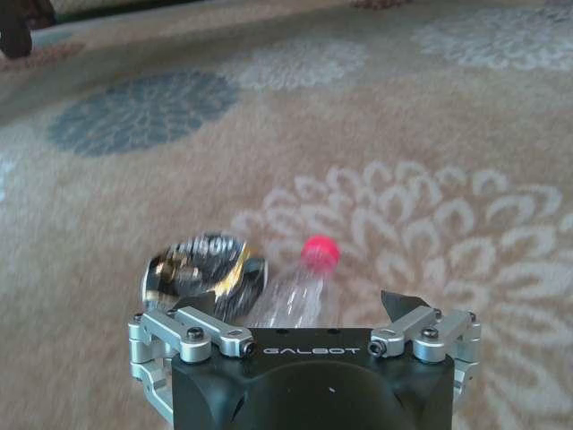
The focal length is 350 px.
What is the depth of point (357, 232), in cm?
36.1
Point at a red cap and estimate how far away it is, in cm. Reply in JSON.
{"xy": [320, 252], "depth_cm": 29.3}
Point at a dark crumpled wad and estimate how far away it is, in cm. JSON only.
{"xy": [199, 267], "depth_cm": 30.0}
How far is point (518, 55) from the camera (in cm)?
66.0
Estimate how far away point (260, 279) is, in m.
0.282
